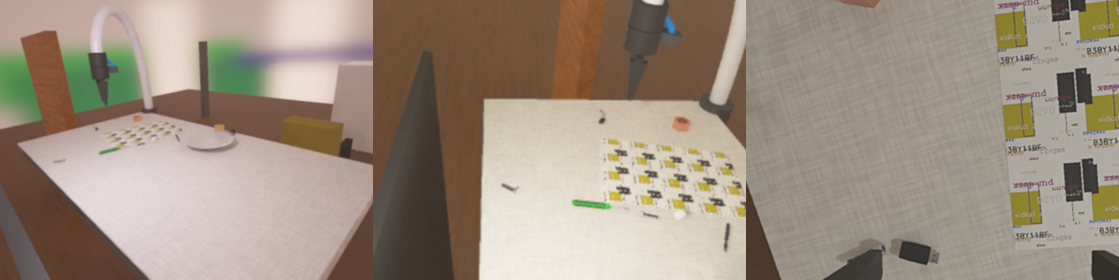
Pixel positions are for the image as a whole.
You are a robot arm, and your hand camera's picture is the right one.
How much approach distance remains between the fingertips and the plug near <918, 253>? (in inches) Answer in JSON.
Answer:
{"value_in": 4.6}
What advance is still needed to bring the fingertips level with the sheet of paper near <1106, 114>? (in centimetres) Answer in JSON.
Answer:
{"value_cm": 11.5}
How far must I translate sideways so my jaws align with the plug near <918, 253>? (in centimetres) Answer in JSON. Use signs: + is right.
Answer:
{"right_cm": -4.0}
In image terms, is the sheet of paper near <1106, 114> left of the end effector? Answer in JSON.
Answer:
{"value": false}
